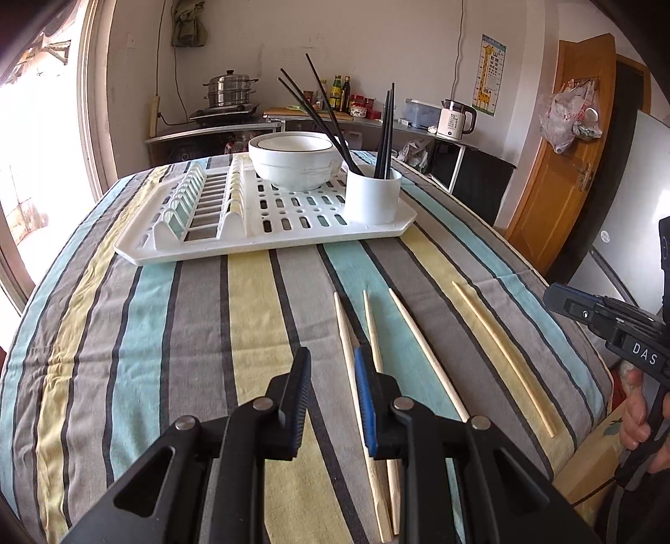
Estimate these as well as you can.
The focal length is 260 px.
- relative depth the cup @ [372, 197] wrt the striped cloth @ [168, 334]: 0.11 m
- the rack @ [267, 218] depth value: 0.30 m
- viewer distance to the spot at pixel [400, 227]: 0.30 m
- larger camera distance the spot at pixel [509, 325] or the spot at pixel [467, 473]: The spot at pixel [509, 325]
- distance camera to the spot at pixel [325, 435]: 0.14 m
